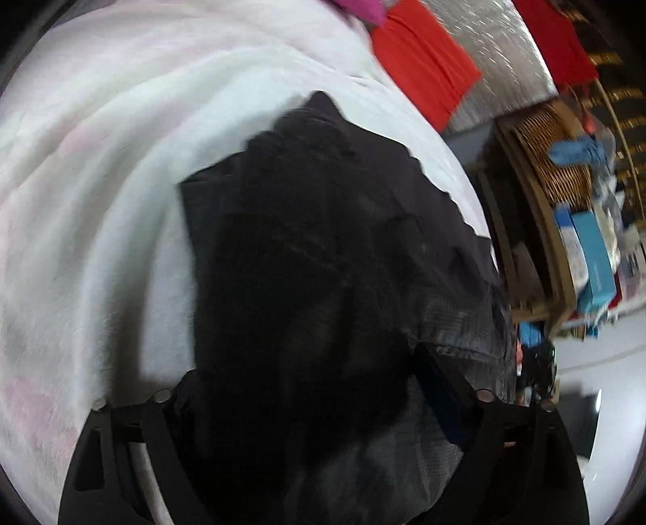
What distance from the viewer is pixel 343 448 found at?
0.079m

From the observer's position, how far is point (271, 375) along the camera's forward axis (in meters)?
0.081

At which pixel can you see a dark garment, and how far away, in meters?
(307,263), 0.098 meters

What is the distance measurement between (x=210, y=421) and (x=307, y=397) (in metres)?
0.036

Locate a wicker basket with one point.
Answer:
(545,162)

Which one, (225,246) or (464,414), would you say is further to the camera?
(225,246)

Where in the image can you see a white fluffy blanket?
[101, 182]

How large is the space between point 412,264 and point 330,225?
0.194ft

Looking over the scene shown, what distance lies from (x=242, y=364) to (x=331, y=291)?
1.75 inches

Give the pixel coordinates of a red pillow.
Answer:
(424,61)

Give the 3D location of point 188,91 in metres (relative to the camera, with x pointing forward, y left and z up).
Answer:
(0.116, 0.092, 0.129)

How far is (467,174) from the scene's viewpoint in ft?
3.291

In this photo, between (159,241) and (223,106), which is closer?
(159,241)

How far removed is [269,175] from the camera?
0.349 ft

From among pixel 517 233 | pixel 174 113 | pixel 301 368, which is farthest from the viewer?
pixel 517 233

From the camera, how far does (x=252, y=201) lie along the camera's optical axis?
99mm

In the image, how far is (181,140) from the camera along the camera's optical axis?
0.370 ft

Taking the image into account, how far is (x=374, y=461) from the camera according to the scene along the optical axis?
8.2cm

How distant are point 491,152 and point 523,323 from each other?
36.26 inches

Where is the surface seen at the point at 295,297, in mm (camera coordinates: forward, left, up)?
(94, 10, -7)

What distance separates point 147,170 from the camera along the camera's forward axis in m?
0.097
